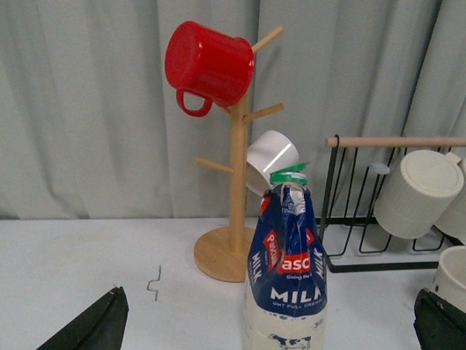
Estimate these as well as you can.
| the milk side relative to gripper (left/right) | right |
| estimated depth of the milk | 27 cm |
